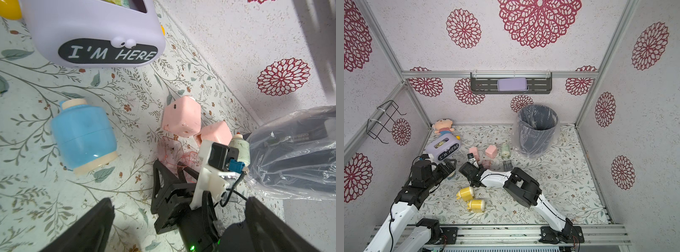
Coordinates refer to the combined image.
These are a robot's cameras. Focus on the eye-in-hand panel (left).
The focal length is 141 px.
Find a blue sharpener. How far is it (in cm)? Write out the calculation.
Position in the image: (84, 139)
Endpoints: (69, 100), (96, 167)
Size in the image = √((96 − 69)² + (167 − 100)²) = 72 px
Actual size ≈ 7.8 cm
Distance = focal length × actual size ÷ size in the image = 141 × 7.8 ÷ 72 = 15.3 cm
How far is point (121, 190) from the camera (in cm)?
23.2
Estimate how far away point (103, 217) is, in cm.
8.3
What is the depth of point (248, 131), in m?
0.587
